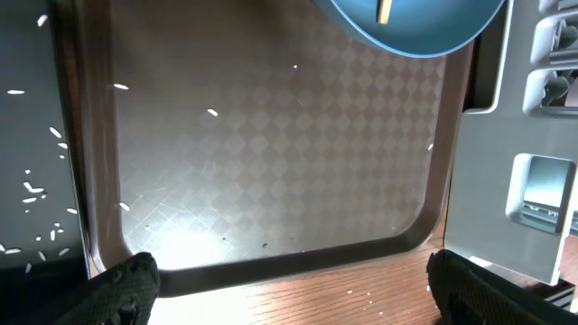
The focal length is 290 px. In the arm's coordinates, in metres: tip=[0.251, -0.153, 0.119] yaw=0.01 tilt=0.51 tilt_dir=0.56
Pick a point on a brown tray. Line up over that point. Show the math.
Brown tray: at (284, 188)
Where the gripper would land: (213, 177)
Gap right in the picture ≈ 0.054 m
Gap up in the picture ≈ -0.014 m
Picture right, in the arm's axes = (cos(yaw), sin(yaw)) = (cos(0.01), sin(0.01)) = (1.000, 0.010)
Picture up, in the arm's axes = (-sin(yaw), cos(yaw)) = (-0.010, 1.000)
Move = gap right × picture right + gap up × picture up = 0.054 × (1.000, 0.010) + (-0.014) × (-0.010, 1.000) = (0.054, -0.013) m
Goal = tip + move = (0.251, -0.153) + (0.054, -0.013) = (0.305, -0.166) m
Distance to move = √(0.054² + (-0.013)²) = 0.056 m
Already lined up (within 0.02 m)? 0.056 ≥ 0.02, so no
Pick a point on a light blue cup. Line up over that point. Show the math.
Light blue cup: at (432, 26)
Where the gripper would land: (213, 177)
Gap right in the picture ≈ 0.170 m
Gap up in the picture ≈ 0.114 m
Picture right, in the arm's axes = (cos(yaw), sin(yaw)) = (cos(0.01), sin(0.01)) = (1.000, 0.010)
Picture up, in the arm's axes = (-sin(yaw), cos(yaw)) = (-0.010, 1.000)
Move = gap right × picture right + gap up × picture up = 0.170 × (1.000, 0.010) + 0.114 × (-0.010, 1.000) = (0.169, 0.116) m
Goal = tip + move = (0.251, -0.153) + (0.169, 0.116) = (0.420, -0.037) m
Distance to move = √(0.169² + 0.116²) = 0.205 m
Already lined up (within 0.02 m)? 0.205 ≥ 0.02, so no
